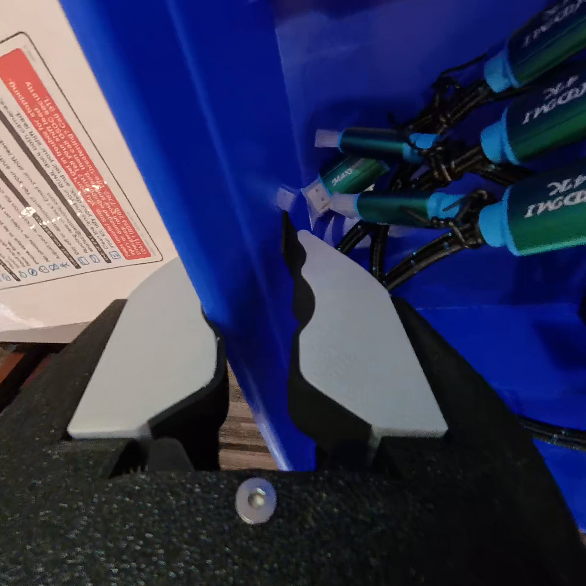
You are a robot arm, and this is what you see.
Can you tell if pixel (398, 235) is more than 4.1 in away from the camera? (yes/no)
Yes.
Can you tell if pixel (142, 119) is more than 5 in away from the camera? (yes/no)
No.
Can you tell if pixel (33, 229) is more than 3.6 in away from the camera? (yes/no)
Yes.
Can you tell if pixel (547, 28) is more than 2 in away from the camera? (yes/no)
Yes.
